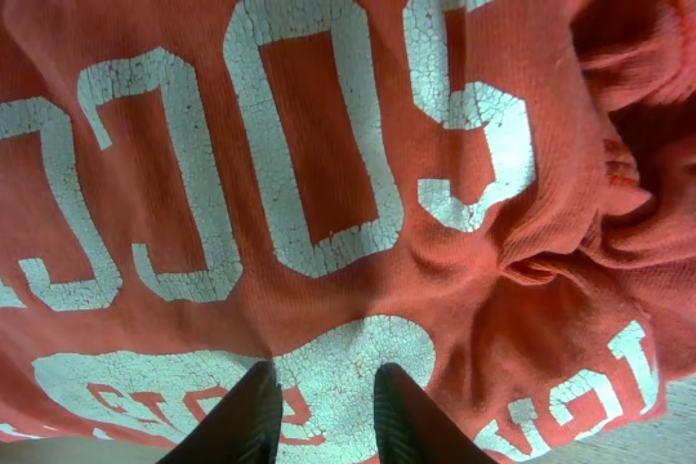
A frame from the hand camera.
the red T-shirt at x=330, y=186 separation from fingertips: 5 cm
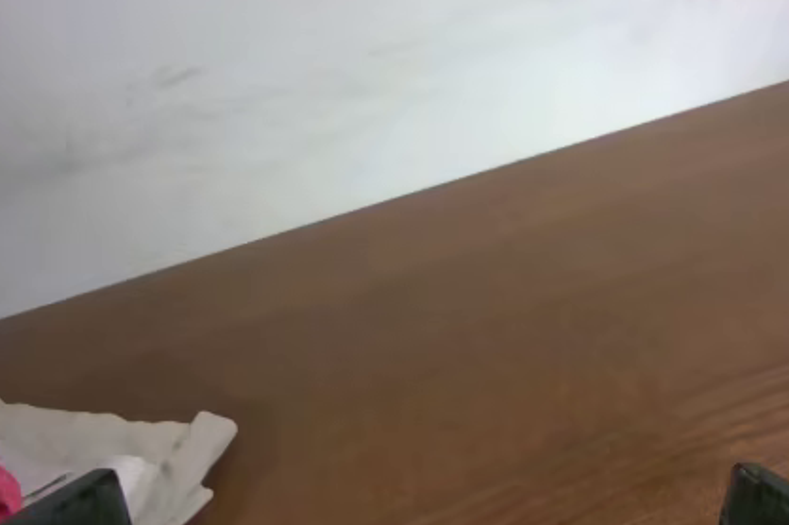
the pale cloth at x=48, y=442 separation from fingertips: 39 cm
